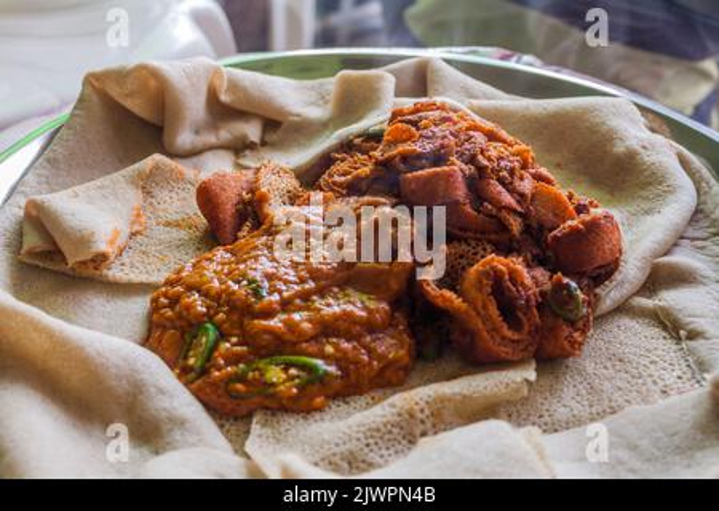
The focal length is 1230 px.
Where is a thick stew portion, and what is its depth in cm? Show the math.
Pixel: (280, 328)
Endpoints: (152, 324), (408, 331)
Apparent size = sqrt((408 - 152)**2 + (331 - 324)**2) = 256 px
Physical size ~ 10.8 cm
Depth = focal length * physical size / apparent size = 1230 * 10.8 / 256 = 51.9 cm
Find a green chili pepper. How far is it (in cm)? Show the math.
Pixel: (280, 374)
Endpoints: (229, 382), (334, 368)
Apparent size = sqrt((334 - 229)**2 + (382 - 368)**2) = 106 px
Physical size ~ 4.4 cm
Depth = focal length * physical size / apparent size = 1230 * 4.4 / 106 = 51.1 cm
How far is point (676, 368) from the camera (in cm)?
52.8
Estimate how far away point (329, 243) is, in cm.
54.0
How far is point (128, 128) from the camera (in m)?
0.653
